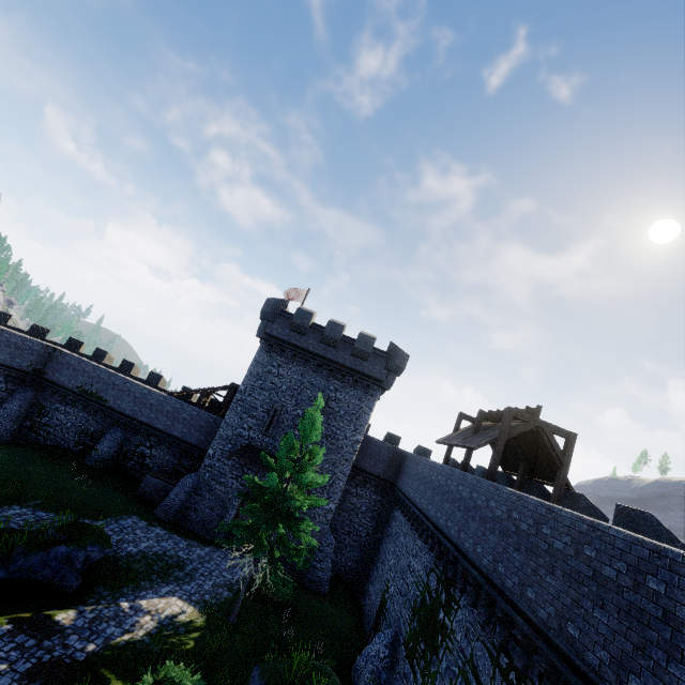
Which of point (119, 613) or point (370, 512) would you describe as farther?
point (370, 512)

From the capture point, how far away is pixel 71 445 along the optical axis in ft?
90.8

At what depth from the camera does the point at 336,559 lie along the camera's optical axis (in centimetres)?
2556

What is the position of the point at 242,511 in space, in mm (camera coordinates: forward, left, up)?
(14727, 4303, -7248)

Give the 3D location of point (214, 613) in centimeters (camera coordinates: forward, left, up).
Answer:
(1566, 585, -1240)

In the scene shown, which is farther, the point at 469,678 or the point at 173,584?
the point at 173,584

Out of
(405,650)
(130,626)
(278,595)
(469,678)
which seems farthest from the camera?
(278,595)

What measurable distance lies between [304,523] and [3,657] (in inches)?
394

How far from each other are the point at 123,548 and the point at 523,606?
18.8 meters

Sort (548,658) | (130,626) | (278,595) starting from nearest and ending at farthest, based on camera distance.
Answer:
(548,658)
(130,626)
(278,595)

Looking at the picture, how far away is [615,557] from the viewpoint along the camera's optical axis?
6.48 metres

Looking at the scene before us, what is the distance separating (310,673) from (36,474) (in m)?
20.6

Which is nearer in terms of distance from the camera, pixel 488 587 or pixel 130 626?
pixel 488 587

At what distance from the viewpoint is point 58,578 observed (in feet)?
41.9

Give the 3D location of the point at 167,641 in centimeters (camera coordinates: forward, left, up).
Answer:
(1293, 661, -1129)

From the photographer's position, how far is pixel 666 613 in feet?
17.4

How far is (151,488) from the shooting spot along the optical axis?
2484cm

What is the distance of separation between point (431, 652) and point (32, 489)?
21.8 meters

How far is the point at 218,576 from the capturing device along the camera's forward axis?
61.3ft

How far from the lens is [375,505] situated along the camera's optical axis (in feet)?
86.8

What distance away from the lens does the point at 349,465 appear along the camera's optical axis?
961 inches

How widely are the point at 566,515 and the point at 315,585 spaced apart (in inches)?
761

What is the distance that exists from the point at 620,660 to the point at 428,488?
1277cm
